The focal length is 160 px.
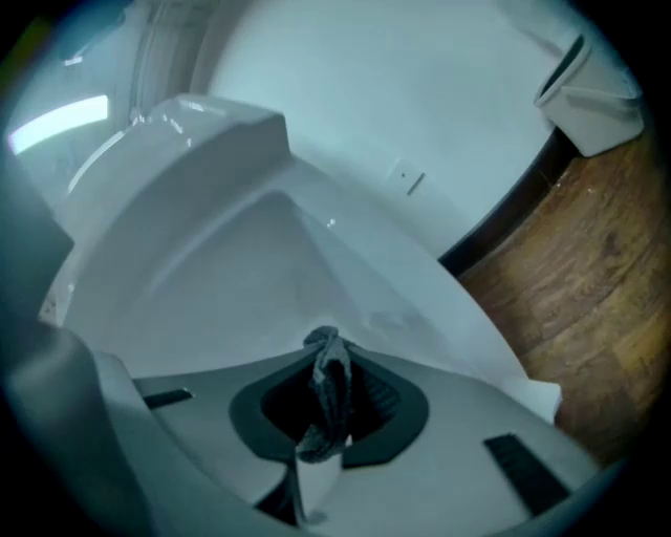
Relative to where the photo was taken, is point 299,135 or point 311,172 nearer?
point 311,172

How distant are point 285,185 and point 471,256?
58.1cm

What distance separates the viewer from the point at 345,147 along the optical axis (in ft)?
1.639

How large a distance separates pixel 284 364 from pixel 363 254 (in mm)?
78

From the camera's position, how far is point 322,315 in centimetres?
24.6

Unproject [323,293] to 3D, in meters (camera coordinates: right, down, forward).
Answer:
(-0.019, 0.040, 0.247)

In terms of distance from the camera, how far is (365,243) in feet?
0.328

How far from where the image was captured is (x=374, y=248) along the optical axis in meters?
0.100

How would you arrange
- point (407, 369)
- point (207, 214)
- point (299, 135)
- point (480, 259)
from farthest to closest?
point (299, 135) > point (480, 259) > point (207, 214) > point (407, 369)

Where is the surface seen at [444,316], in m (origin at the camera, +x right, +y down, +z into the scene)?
(0.072, 0.032, 0.091)

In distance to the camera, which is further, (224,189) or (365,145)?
(365,145)

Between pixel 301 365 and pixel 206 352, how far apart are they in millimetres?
236

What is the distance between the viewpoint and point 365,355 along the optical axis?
8.6 cm

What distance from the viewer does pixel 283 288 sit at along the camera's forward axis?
9.51 inches

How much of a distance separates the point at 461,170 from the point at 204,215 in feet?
1.946

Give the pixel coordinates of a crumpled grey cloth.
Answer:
(332, 391)

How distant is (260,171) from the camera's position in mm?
110

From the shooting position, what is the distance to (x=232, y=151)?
0.292ft
